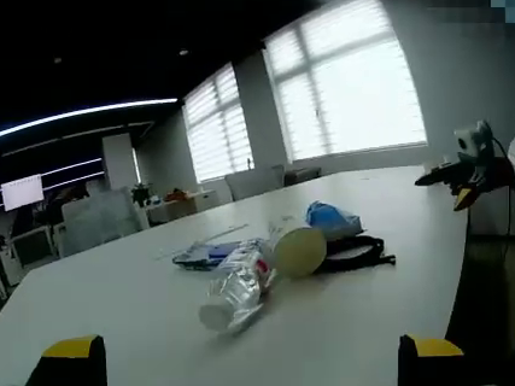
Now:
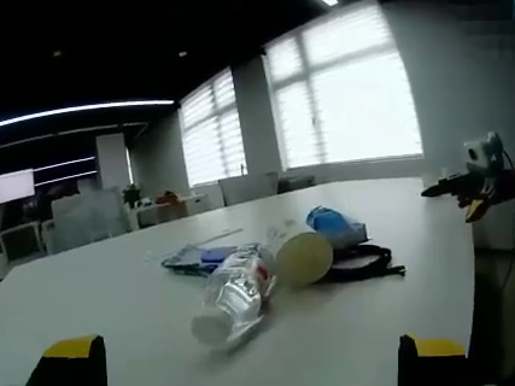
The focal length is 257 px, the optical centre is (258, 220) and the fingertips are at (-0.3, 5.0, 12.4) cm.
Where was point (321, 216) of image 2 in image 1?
[317, 211]
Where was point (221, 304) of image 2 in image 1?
[224, 294]
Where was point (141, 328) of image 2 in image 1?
[153, 321]
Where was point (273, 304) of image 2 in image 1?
[272, 294]
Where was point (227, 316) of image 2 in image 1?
[230, 305]
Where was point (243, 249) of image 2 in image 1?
[245, 244]
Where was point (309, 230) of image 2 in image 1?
[304, 226]
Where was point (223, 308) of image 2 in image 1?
[227, 298]
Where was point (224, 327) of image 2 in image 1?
[227, 315]
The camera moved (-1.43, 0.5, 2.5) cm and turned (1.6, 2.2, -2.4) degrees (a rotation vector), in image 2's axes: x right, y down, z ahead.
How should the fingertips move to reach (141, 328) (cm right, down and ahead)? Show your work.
In image 1: (153, 321)
Lens distortion: too large to triangulate
Depth ≈ 25.3 cm
Right of the camera ≈ -13.4 cm
Down from the camera ≈ 12.4 cm
From the fingertips = (right, down, depth) − fingertips = (-13.4, 12.4, 25.3) − (-0.3, 5.0, 12.4) = (-13.1, 7.4, 12.9) cm
If I closed now, would that point be between the fingertips? no
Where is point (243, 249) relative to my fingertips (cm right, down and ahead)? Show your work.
In image 1: (245, 244)
Lens distortion: small
With the camera's turn undone = (245, 244) rotated by (-1.6, -2.2, 2.4) degrees = (234, 251)
Parallax in x = 234 − 243 = -9 px, too small to triangulate
Depth ≈ 33.0 cm
Right of the camera = (x − centre x) × depth / focal length = (243 − 258) × 33.0 / 257 = -1.9 cm
Down from the camera = (y − centre y) × depth / focal length = (249 − 220) × 33.0 / 257 = 3.7 cm
From the fingertips = (right, down, depth) − fingertips = (-1.9, 3.7, 33.0) − (-0.3, 5.0, 12.4) = (-1.6, -1.3, 20.6) cm
If I closed now, would that point be between the fingertips? no
